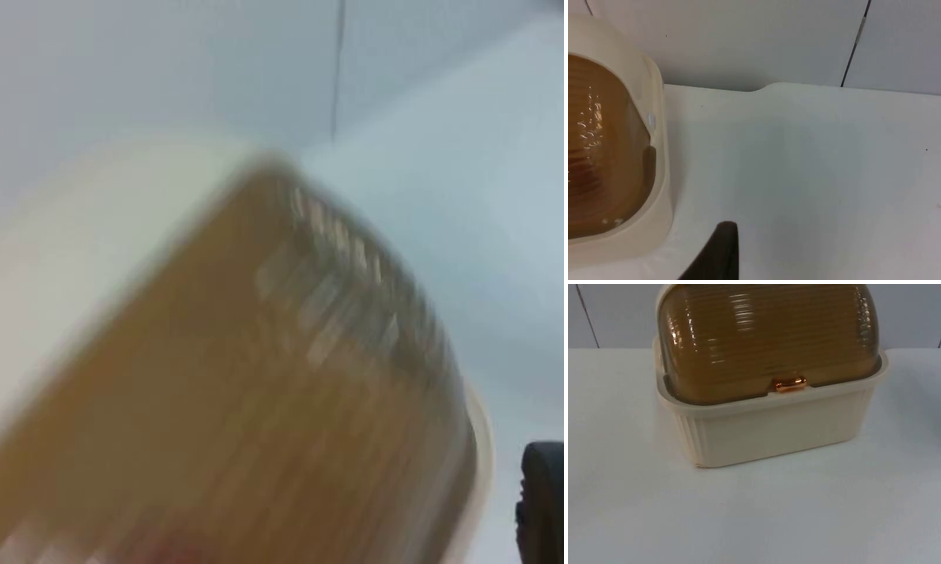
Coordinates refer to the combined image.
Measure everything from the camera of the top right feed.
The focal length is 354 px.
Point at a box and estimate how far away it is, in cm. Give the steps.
Position in the image: (656, 175)
Endpoints: (620, 33), (620, 258)
Size in pixels = 258 - 33 = 225 px
True size: about 25.7 cm
Distance from the camera = focal length * true size / size in pixels = 354 * 25.7 / 225 = 40.4 cm
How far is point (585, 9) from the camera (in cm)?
53.0
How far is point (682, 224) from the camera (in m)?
0.487
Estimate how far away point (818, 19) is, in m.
0.496
